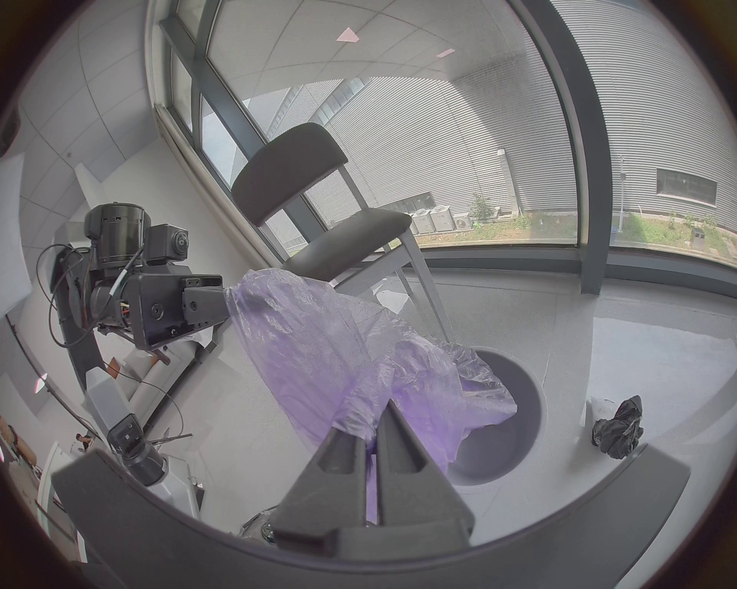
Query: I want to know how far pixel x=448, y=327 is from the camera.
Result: roughly 20.2 in
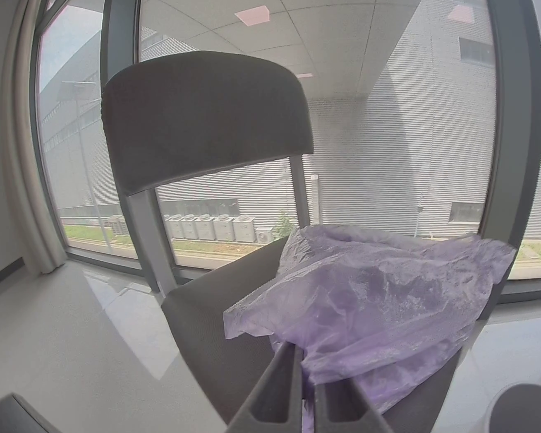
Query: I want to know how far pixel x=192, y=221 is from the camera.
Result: roughly 36.6 in
